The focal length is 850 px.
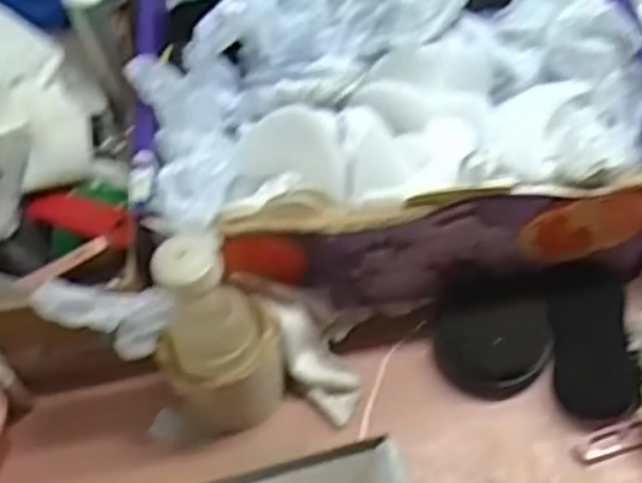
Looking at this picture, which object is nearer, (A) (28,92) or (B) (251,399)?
(B) (251,399)

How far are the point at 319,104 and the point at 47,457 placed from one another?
0.348 metres

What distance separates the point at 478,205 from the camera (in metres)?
0.605

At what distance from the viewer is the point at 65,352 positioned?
0.673m

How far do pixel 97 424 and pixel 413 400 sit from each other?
25.4 centimetres

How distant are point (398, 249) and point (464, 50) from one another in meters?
0.154

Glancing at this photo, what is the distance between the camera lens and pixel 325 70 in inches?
25.49

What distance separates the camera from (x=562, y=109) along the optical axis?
622 millimetres

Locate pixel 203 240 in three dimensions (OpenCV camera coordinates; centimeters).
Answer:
(-7.4, 0.0, 55.0)

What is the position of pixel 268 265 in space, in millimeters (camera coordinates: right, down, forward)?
(-39, 19, 653)

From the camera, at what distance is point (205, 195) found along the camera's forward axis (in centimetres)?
61.5

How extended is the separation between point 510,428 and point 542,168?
20.0 cm

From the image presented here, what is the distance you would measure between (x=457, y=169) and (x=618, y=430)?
0.768ft

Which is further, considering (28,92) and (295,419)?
(28,92)

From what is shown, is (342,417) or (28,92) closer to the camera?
(342,417)

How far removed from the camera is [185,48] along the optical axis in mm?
689

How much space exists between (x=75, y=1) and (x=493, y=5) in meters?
0.353

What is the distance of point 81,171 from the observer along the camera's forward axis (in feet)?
2.485

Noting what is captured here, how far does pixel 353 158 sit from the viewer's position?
62.2cm

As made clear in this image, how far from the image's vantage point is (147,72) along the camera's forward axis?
2.155ft

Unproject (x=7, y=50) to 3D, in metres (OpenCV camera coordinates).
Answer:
(-0.265, -0.160, 0.758)
